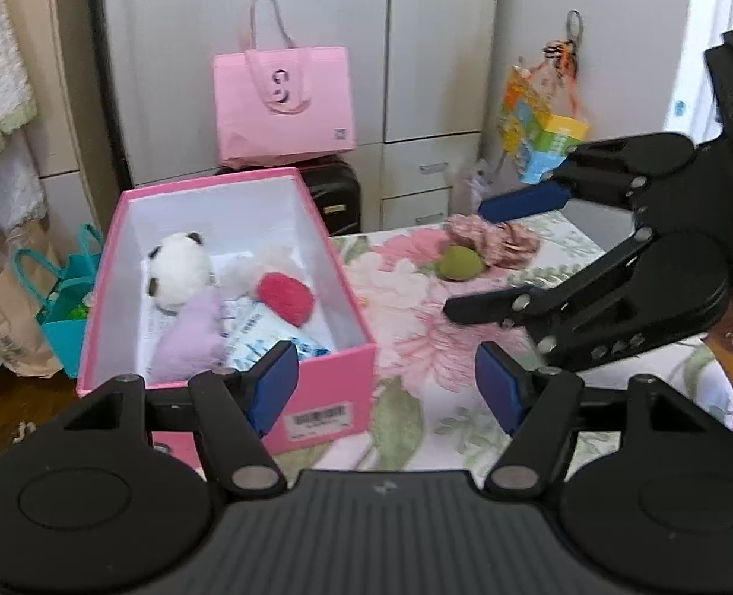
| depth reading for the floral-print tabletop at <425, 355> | 422mm |
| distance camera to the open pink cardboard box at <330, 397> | 297mm |
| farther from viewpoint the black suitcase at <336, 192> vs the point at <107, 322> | the black suitcase at <336, 192> |
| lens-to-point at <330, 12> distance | 894mm |
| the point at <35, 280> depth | 869mm |
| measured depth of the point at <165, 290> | 401mm |
